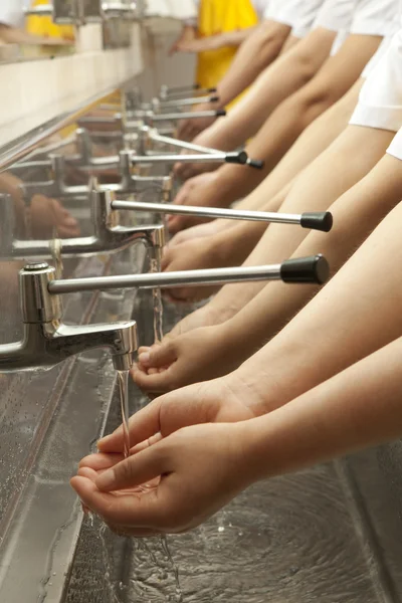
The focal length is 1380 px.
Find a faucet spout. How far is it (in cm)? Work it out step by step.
Pixel: (98, 239)
Edges: (10, 253), (161, 225)
Size in the image = sqrt((161 - 10)^2 + (253 - 225)^2) = 154 px
Physical size ≈ 13.7 cm
Depth = focal length * physical size / size in the image = 1380 * 13.7 / 154 = 122.8 cm
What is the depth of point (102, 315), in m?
1.370
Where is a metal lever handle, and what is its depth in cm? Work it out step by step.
Pixel: (203, 277)
Edges: (48, 287), (328, 269)
Size in the image = sqrt((328 - 48)^2 + (287 - 269)^2) = 281 px
Physical size ≈ 18.5 cm
Depth = focal length * physical size / size in the image = 1380 * 18.5 / 281 = 90.9 cm
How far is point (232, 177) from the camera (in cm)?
170.7
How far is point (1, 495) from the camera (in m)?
1.006
